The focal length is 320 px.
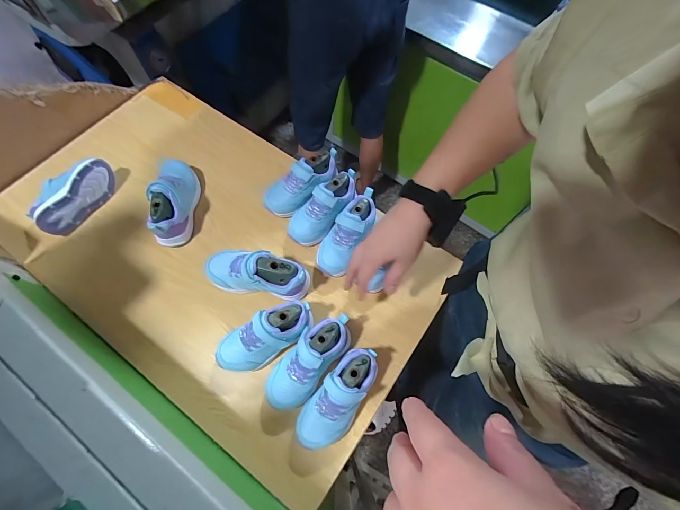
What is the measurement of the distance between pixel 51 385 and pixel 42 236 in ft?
1.15

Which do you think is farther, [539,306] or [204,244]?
[204,244]

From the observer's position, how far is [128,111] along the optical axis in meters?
0.73

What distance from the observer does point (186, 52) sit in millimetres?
1220

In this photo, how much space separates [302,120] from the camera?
41.53 inches

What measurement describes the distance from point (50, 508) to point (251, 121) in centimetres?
159.5

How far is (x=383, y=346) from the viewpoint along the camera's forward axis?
529 millimetres

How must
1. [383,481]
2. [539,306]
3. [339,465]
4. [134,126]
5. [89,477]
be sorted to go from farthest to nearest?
[383,481], [134,126], [339,465], [89,477], [539,306]

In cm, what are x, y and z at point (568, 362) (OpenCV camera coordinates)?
(15.6, 7.4, 21.7)

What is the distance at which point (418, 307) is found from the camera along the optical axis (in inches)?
21.73

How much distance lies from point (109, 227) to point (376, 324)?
1.727 feet

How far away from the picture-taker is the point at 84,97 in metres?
0.67

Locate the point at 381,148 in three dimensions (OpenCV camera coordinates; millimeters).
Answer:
(161, -411, 1248)

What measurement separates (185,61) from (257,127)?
0.43m

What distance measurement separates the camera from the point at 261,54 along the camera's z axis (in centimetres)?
135.4

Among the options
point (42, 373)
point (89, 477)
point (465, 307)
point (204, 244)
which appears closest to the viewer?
point (89, 477)

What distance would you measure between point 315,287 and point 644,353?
0.45 m

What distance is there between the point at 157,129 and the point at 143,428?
2.012ft

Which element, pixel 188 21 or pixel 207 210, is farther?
pixel 188 21

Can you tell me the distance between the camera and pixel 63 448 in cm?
36.1

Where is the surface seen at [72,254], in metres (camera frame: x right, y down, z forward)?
(-0.480, 0.000, 0.582)

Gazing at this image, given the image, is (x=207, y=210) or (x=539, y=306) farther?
(x=207, y=210)

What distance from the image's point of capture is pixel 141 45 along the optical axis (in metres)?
0.96
